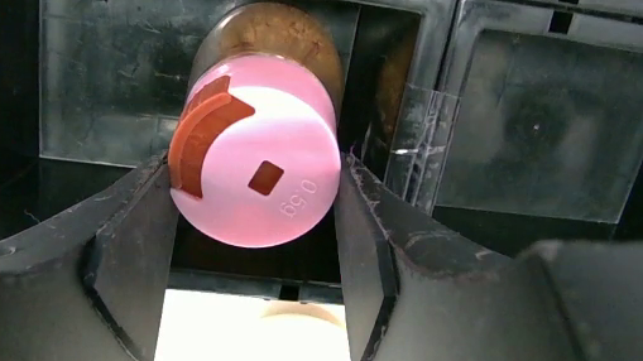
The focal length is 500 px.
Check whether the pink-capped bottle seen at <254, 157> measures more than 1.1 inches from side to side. yes
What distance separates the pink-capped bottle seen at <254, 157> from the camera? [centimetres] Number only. 12.5
